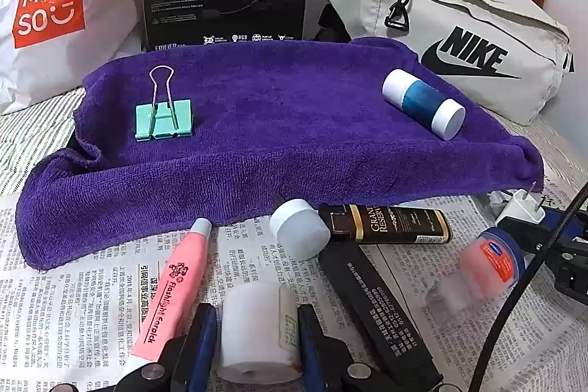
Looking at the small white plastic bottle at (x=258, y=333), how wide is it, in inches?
Approximately 1 in.
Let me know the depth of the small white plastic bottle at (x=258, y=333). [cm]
Around 10 cm.
